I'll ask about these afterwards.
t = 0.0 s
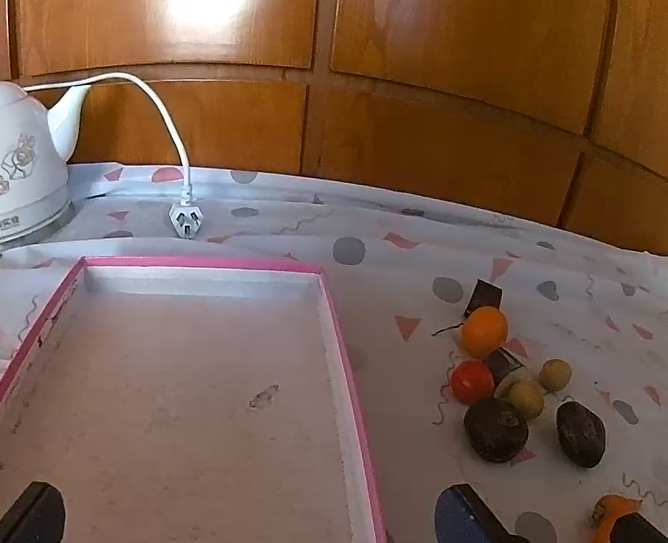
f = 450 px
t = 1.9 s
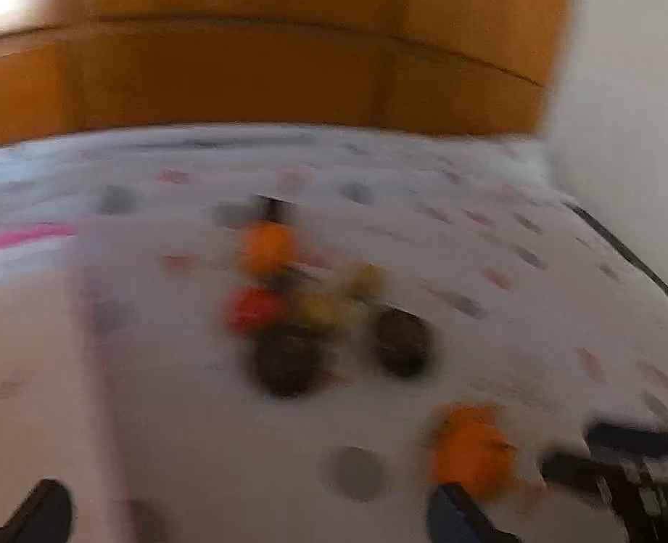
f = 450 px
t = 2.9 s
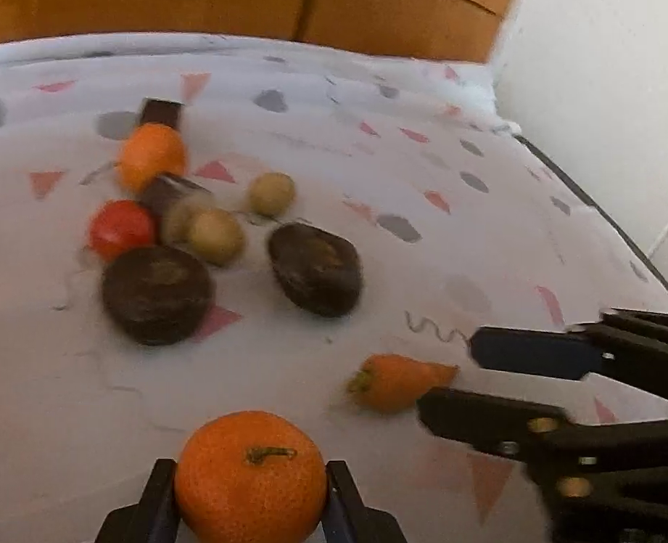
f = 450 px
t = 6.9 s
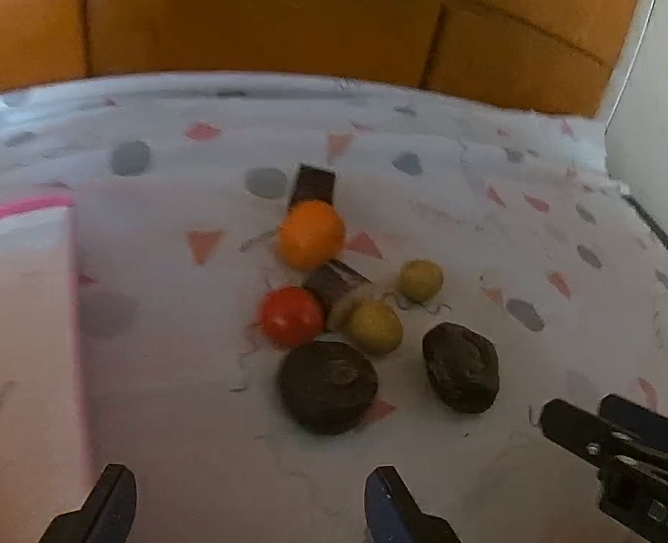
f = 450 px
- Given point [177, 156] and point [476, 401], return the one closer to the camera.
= point [476, 401]
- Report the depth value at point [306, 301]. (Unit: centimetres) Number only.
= 20.8
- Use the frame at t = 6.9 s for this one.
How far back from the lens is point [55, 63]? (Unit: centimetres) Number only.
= 34.9
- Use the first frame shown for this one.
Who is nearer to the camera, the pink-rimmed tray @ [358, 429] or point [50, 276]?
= pink-rimmed tray @ [358, 429]
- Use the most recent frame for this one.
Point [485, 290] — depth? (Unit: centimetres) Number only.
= 29.2
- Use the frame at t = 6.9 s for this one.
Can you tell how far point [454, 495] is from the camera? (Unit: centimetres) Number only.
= 17.2
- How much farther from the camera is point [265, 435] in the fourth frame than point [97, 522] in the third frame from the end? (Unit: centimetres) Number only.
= 4.2
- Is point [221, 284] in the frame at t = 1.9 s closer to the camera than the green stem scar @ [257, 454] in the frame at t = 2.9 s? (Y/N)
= N
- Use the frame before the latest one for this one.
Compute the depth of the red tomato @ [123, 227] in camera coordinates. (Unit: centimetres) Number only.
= 17.2
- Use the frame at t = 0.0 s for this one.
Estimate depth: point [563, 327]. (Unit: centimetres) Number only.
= 40.8
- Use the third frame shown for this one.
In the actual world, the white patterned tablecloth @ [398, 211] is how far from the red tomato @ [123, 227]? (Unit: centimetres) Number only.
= 18.3
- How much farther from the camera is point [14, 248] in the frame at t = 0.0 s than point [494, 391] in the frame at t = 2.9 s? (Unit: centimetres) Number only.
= 15.5
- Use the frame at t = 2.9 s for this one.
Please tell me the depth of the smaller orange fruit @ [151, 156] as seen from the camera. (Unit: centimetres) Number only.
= 21.0
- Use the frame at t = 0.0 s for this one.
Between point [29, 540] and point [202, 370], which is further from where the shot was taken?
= point [202, 370]
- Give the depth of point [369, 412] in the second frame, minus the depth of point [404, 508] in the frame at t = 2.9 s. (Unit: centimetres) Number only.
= 8.3
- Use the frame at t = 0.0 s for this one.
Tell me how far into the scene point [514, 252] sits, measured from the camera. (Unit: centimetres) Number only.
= 52.8
